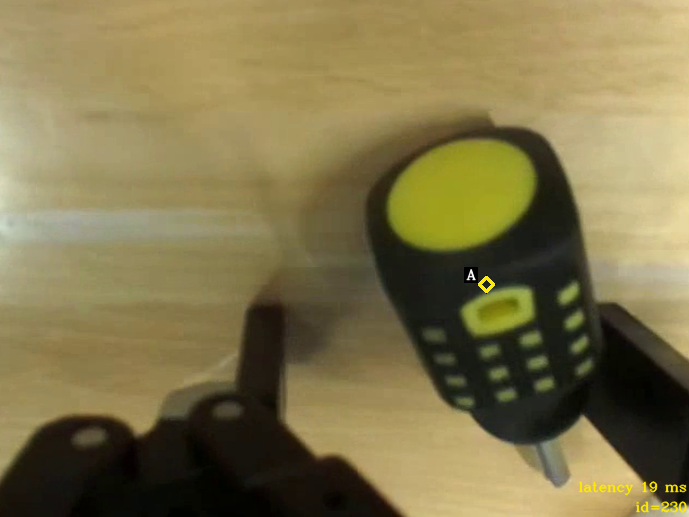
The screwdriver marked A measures 0.03 m across.
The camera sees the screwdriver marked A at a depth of 0.12 m.
